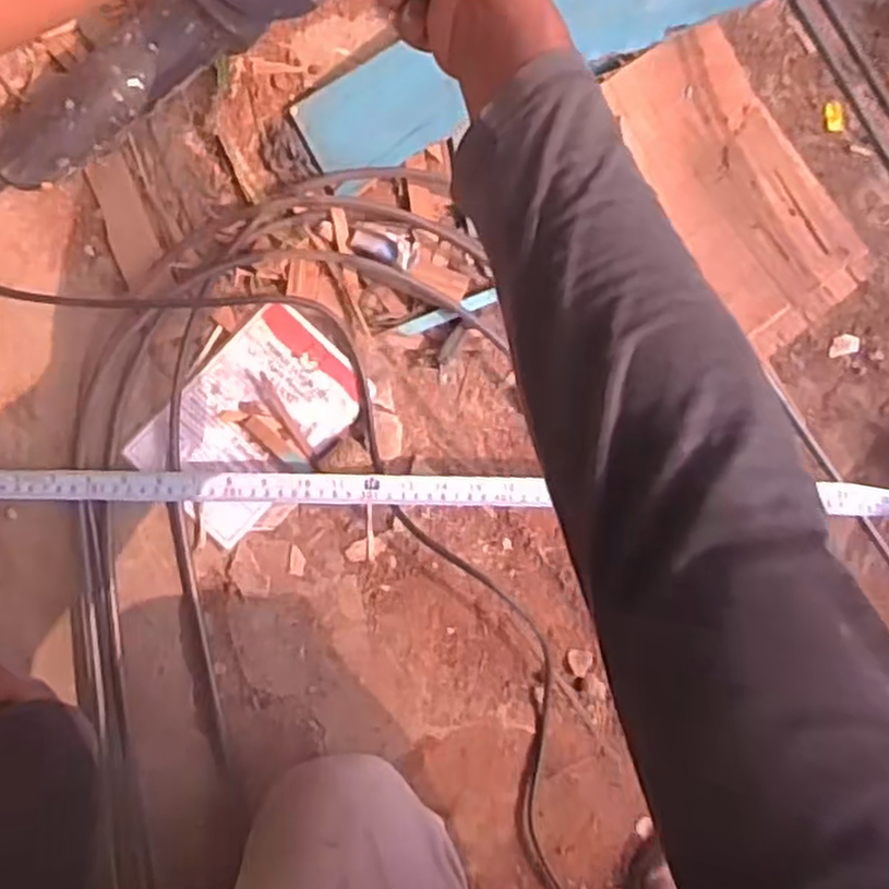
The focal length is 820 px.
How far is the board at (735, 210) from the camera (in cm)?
66.2
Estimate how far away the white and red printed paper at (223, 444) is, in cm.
63.4
